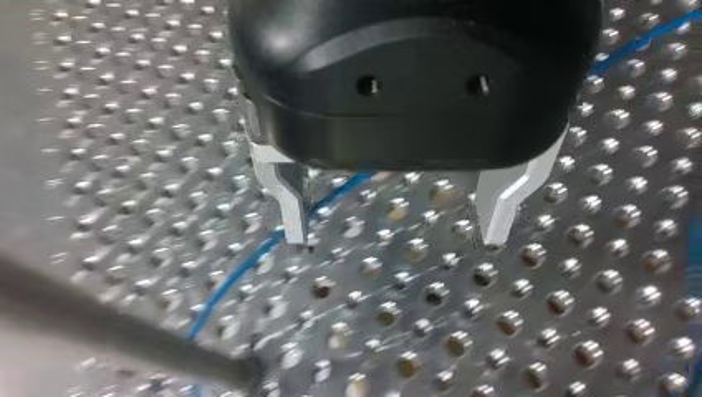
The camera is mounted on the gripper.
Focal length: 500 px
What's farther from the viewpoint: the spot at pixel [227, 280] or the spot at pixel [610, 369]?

the spot at pixel [227, 280]

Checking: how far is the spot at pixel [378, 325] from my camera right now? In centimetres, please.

approximately 19.2 centimeters

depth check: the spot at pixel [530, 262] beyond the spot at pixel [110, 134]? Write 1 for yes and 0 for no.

0

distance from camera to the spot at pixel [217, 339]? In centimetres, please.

approximately 19.8 centimeters

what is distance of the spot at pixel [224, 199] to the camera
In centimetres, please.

approximately 22.4 centimeters

